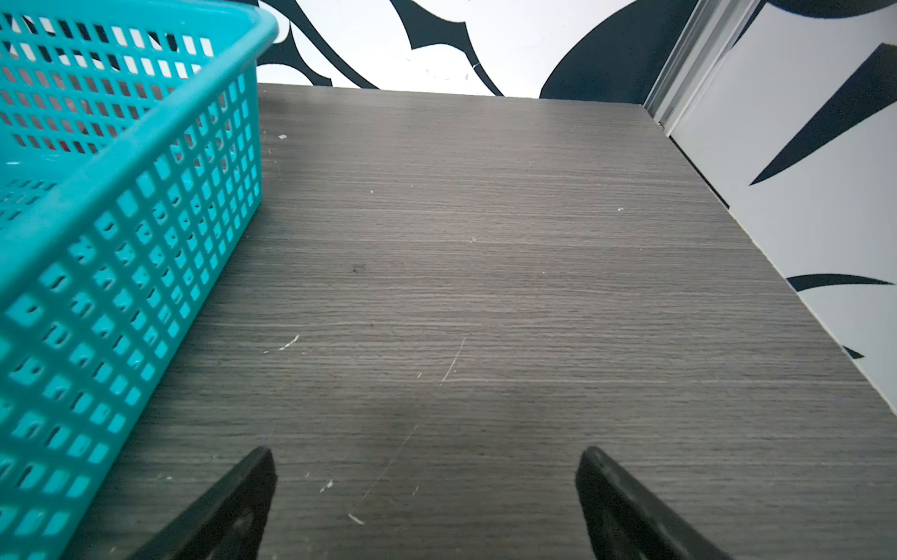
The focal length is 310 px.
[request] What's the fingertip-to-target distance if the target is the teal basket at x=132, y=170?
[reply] 0.129 meters
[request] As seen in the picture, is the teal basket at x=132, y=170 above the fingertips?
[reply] yes
